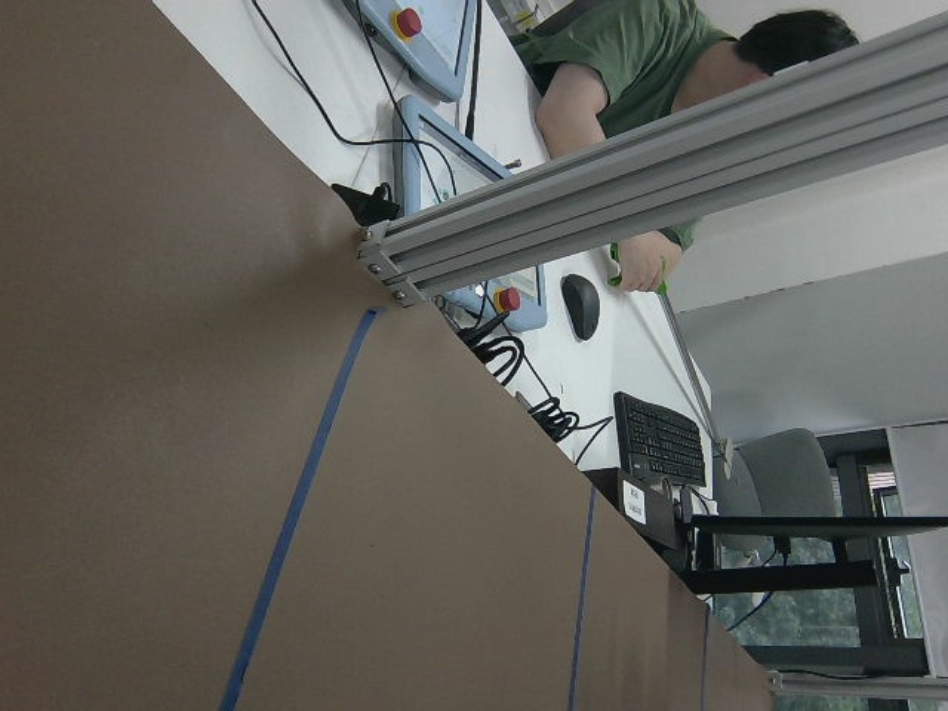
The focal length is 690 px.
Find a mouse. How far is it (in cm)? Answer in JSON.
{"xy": [581, 296], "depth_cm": 108.8}
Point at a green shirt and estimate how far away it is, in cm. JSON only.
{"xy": [643, 45], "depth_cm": 116.9}
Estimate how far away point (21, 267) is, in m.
0.324
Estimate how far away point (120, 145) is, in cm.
37.9
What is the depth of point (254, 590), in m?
0.396
